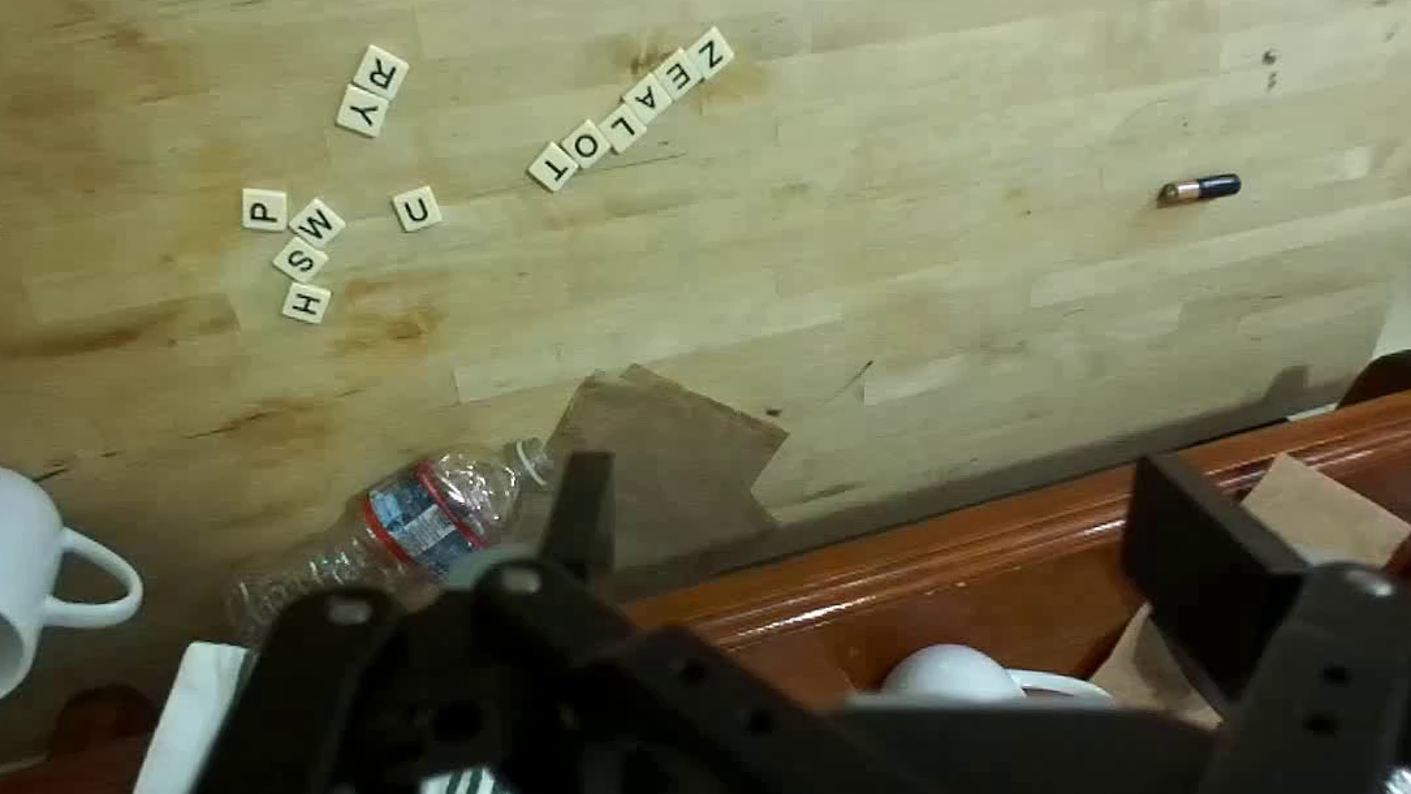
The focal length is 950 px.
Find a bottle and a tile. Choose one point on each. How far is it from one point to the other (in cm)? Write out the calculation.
Bottle: pixel (432, 512), depth ~ 51.4 cm
Tile: pixel (421, 215), depth ~ 47.0 cm
Difference in the image plane ~ 15.2 cm
Depth difference = 51.4 - 47.0 = 4.4 cm
Straight-line distance = sqrt(difference in the image plane**2 + depth difference**2) = sqrt(15.2**2 + 4.4**2) = 15.8 cm
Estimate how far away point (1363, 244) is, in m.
0.690
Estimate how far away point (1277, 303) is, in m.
0.697
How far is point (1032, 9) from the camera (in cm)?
51.1
